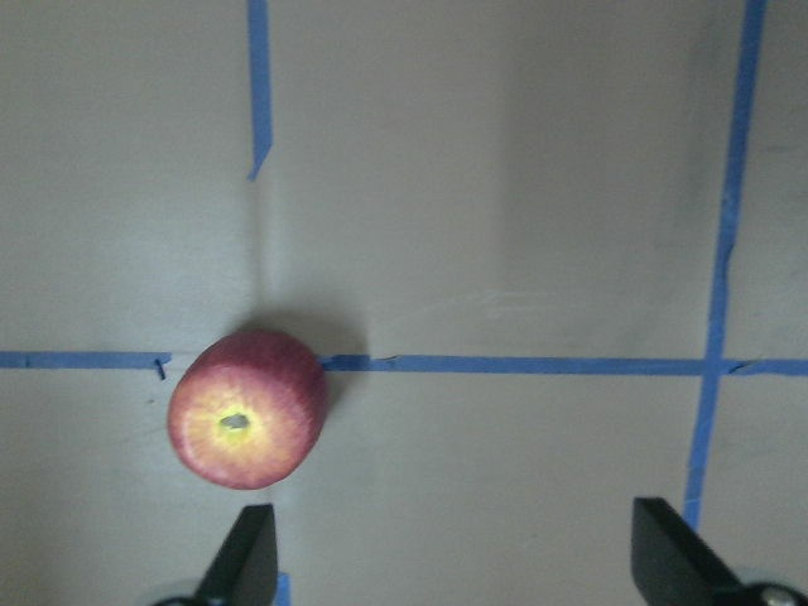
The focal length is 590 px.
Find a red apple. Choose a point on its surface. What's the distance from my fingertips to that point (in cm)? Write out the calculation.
Where the fingertips would meet: pixel (449, 514), depth ≈ 16.0 cm
Red apple: pixel (248, 403), depth ≈ 26.9 cm
Forward = object depth − fingertip depth = 26.9 − 16.0 = 10.9 cm
Right of the fingertips ≈ -8.4 cm
Down from the fingertips ≈ -1.2 cm
Total distance = √(forward² + right² + down²) = √(10.9² + (-8.4)² + (-1.2)²) = 13.8 cm
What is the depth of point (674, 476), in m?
0.342
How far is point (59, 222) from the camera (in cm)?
30.6
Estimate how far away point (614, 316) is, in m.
0.319
